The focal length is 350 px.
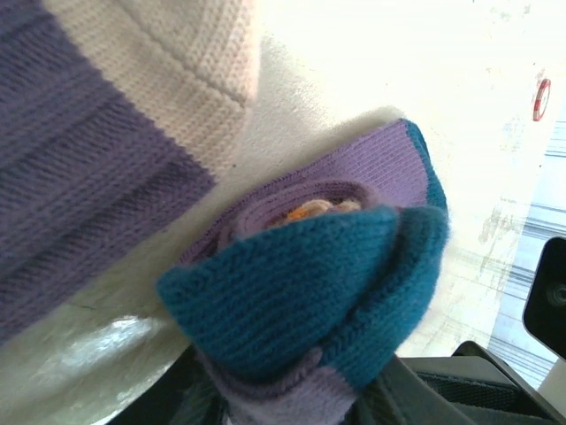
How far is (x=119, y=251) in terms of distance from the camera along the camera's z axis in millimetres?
60

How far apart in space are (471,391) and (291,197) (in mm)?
104

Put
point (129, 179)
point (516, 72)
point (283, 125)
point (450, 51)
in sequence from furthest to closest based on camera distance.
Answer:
point (516, 72) → point (450, 51) → point (283, 125) → point (129, 179)

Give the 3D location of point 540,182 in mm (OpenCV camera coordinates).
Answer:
(361, -38, 470)

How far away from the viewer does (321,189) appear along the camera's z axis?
0.100m

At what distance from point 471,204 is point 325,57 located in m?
0.203

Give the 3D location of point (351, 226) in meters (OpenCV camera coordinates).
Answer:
(0.013, 0.003, 0.064)

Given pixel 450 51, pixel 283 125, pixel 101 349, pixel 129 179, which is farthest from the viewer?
pixel 450 51

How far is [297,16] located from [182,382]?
0.305ft

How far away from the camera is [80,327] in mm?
73

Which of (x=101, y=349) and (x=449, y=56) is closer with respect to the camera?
(x=101, y=349)

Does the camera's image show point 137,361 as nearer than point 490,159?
Yes

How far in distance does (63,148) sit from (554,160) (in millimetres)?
578

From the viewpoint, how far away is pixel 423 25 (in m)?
0.143

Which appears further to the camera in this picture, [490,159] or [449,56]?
[490,159]

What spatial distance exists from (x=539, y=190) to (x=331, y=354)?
543 millimetres

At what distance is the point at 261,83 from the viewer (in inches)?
3.60

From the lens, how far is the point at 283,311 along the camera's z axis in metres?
0.061

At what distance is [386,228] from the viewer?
68mm

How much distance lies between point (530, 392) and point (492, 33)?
7.47 inches

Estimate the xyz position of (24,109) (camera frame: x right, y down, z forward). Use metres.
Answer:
(-0.035, -0.014, 0.047)

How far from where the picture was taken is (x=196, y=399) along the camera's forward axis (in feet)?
0.189

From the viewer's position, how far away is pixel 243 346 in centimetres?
6.3
